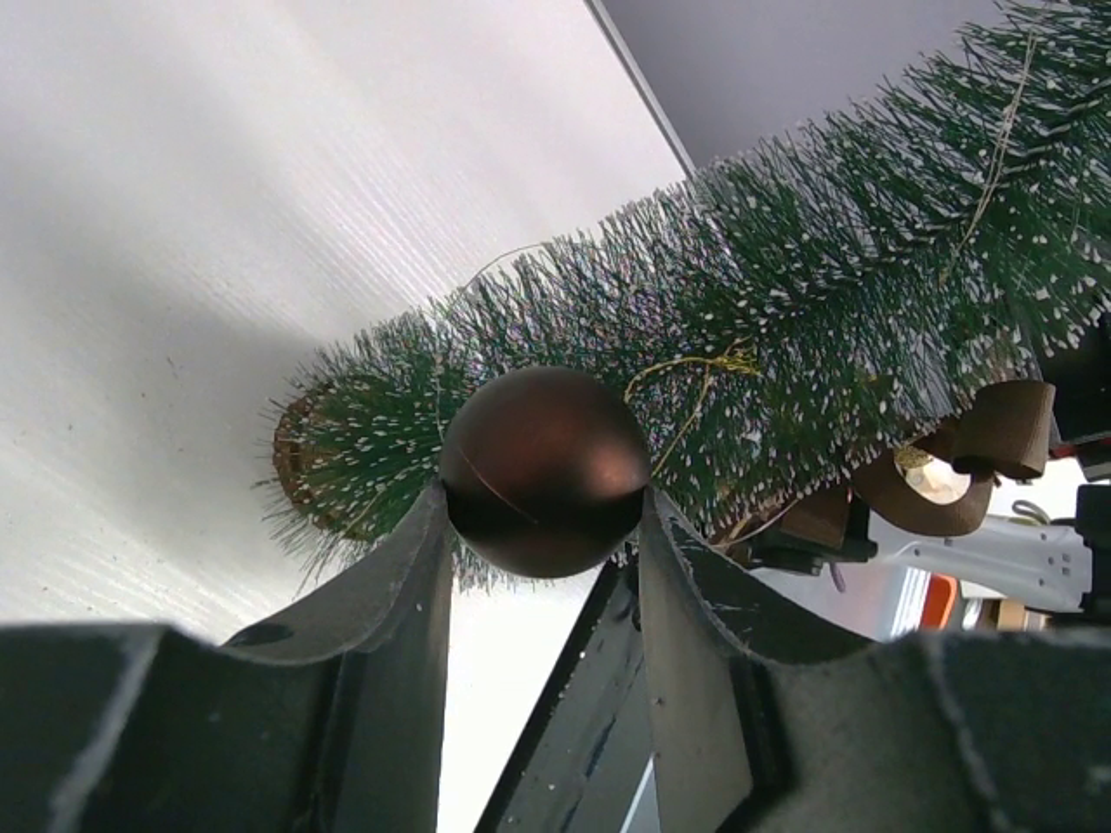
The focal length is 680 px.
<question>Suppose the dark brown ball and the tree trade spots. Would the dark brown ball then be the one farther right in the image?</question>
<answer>yes</answer>
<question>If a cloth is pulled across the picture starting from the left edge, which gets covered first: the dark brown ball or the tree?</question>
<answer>the dark brown ball</answer>
